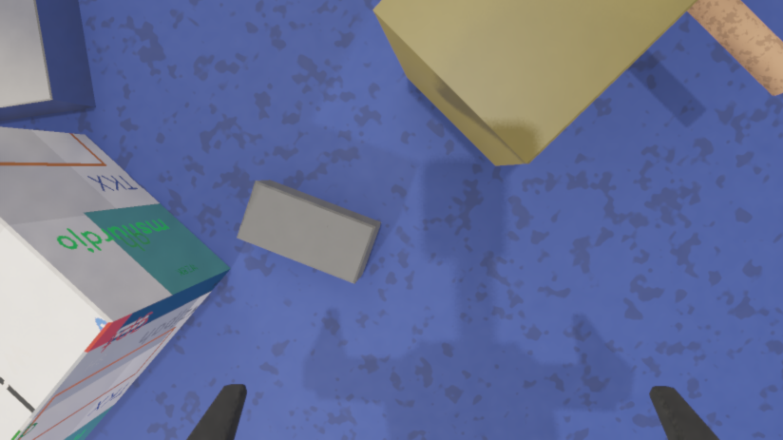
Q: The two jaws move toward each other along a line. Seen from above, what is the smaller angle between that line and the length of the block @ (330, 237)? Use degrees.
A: 20
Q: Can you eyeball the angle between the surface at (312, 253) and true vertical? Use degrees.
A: 90
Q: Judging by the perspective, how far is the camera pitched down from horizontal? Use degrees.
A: 81
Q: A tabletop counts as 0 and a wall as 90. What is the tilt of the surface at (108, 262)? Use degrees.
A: 90
